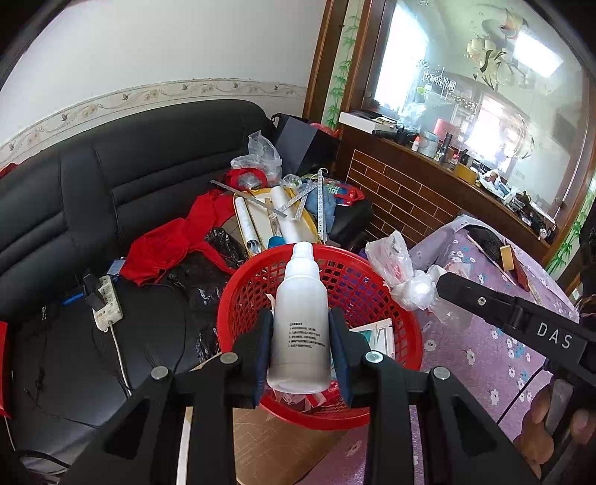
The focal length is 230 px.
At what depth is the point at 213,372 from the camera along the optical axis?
6.9 cm

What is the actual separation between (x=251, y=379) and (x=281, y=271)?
202 mm

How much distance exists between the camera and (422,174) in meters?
0.83

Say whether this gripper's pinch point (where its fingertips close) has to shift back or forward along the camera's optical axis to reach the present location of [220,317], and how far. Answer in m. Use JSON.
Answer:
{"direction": "forward", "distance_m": 0.048}

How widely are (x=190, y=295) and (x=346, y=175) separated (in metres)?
0.95

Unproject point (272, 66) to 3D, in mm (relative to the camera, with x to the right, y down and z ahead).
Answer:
(-146, -1121, 1004)

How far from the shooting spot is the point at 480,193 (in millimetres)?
670

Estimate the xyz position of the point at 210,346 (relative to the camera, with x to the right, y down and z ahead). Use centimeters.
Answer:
(-21.0, 21.5, 49.6)

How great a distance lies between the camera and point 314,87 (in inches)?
40.36

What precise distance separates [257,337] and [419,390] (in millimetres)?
69

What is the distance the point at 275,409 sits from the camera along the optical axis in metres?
0.14

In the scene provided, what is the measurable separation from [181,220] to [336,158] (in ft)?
2.75

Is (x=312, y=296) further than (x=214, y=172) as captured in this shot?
No

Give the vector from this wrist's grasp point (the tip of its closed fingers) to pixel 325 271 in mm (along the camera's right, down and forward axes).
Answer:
(36, -17, 159)

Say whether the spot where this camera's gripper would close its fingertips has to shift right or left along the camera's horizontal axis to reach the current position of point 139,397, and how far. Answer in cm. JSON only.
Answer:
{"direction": "left", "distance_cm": 5.3}

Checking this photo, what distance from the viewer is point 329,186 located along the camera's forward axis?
1.01 meters

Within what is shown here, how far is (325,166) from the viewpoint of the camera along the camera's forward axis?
1145 millimetres

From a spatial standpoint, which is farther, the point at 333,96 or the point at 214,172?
the point at 333,96

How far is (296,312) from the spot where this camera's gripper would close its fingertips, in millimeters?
25

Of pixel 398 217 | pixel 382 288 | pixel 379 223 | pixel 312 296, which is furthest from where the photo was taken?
pixel 379 223

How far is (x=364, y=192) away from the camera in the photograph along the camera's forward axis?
3.569 ft

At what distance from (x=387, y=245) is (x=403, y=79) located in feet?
4.07

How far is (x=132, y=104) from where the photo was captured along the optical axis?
620mm

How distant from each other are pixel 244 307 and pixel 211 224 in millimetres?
625

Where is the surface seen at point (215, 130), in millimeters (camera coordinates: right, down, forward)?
(-349, -543, 831)

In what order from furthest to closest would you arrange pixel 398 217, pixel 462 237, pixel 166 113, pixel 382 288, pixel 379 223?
1. pixel 379 223
2. pixel 398 217
3. pixel 166 113
4. pixel 462 237
5. pixel 382 288

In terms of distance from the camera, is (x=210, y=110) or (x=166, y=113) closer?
(x=166, y=113)
